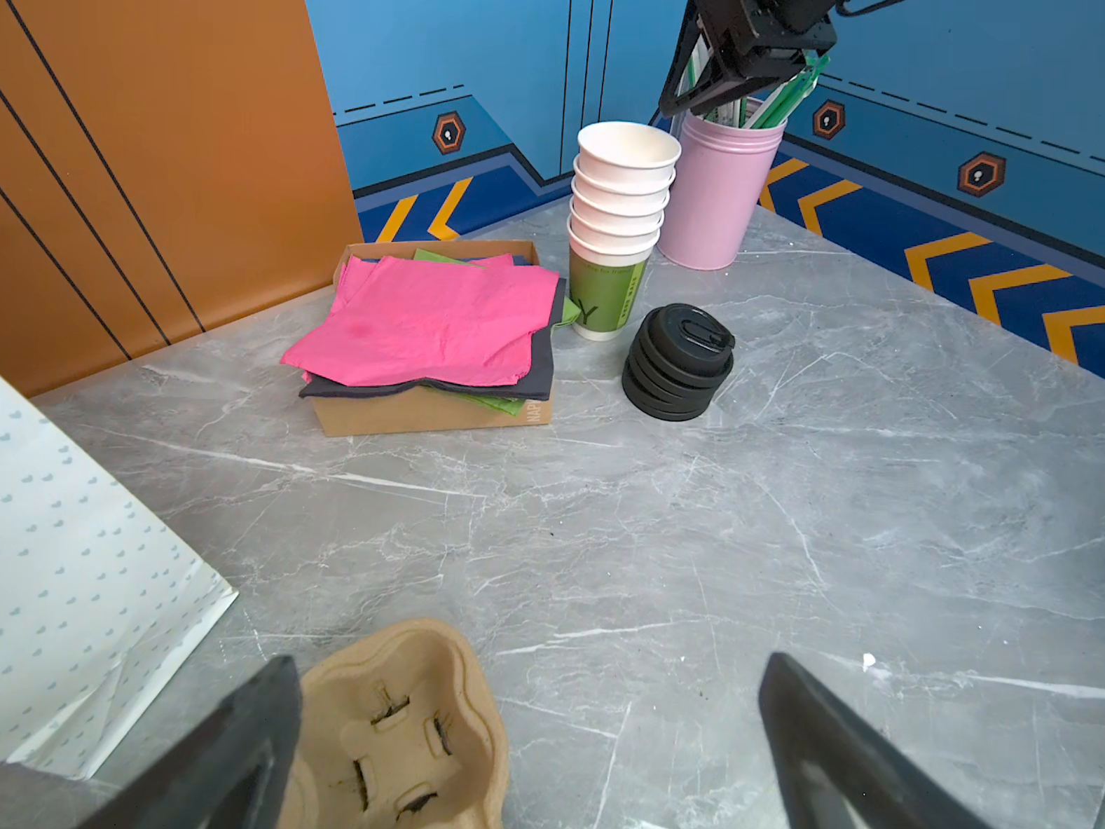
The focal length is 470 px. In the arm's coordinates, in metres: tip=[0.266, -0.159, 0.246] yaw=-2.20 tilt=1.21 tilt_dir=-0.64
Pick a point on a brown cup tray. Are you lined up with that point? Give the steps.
Brown cup tray: pixel (401, 727)
Going straight down, the gripper lands at: (516, 807)
Offset right in the image ≈ -0.066 m
Offset up in the image ≈ 0.033 m
Image right, in the arm's axes = (cos(yaw), sin(yaw)) = (cos(-2.20), sin(-2.20)) = (-0.589, -0.808)
Image up, in the arm's axes = (-sin(yaw), cos(yaw)) = (0.808, -0.589)
Move = offset right × image right + offset up × image up = -0.066 × (-0.589, -0.808) + 0.033 × (0.808, -0.589) = (0.066, 0.034) m
New position = tip + move = (0.266, -0.159) + (0.066, 0.034) = (0.332, -0.125) m
Distance to move = √(0.066² + 0.034²) = 0.074 m
Lined up (within 0.02 m)? 0.074 ≥ 0.02, so no
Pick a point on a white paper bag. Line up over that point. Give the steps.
White paper bag: pixel (22, 510)
Going straight down, the gripper lands at: (516, 807)
Offset right in the image ≈ -0.212 m
Offset up in the image ≈ 0.083 m
Image right, in the arm's axes = (cos(yaw), sin(yaw)) = (cos(-2.20), sin(-2.20)) = (-0.589, -0.808)
Image up, in the arm's axes = (-sin(yaw), cos(yaw)) = (0.808, -0.589)
Move = offset right × image right + offset up × image up = -0.212 × (-0.589, -0.808) + 0.083 × (0.808, -0.589) = (0.192, 0.122) m
New position = tip + move = (0.266, -0.159) + (0.192, 0.122) = (0.458, -0.037) m
Distance to move = √(0.192² + 0.122²) = 0.227 m
Already lined up (within 0.02 m)? 0.227 ≥ 0.02, so no
